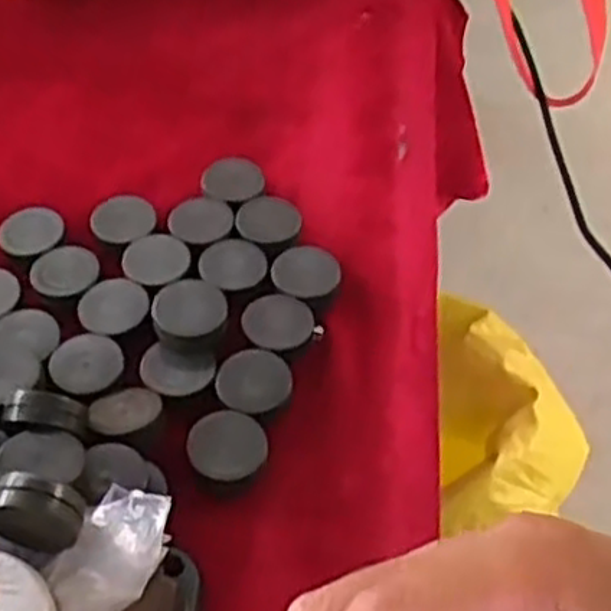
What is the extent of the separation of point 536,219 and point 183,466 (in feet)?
3.989

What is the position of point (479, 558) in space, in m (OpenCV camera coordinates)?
(0.042, 0.061, 0.231)

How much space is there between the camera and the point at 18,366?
39.9 cm

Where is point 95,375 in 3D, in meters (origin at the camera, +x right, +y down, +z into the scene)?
(-0.092, 0.031, 0.413)

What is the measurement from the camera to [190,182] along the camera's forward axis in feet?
1.594

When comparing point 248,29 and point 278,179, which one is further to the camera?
point 248,29

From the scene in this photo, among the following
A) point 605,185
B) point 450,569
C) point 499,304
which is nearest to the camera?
point 450,569

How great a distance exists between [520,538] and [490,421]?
0.460 m

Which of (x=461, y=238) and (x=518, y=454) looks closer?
(x=518, y=454)

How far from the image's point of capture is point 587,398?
1.199m

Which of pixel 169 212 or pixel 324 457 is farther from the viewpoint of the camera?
pixel 169 212

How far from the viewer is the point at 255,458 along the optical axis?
39.0 centimetres

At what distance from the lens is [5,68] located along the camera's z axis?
21.93 inches

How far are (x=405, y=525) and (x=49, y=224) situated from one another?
231 mm

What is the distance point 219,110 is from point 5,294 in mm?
162

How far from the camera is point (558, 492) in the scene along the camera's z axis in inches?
24.48

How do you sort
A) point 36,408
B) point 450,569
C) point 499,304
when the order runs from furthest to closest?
point 499,304 > point 36,408 > point 450,569

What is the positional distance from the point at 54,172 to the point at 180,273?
103 millimetres

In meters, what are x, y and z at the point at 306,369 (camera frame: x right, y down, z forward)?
(0.000, 0.029, 0.423)

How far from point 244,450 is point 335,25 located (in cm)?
30.4

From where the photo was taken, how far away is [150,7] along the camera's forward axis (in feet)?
1.887

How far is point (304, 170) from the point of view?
501mm

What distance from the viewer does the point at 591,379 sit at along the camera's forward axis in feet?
3.993
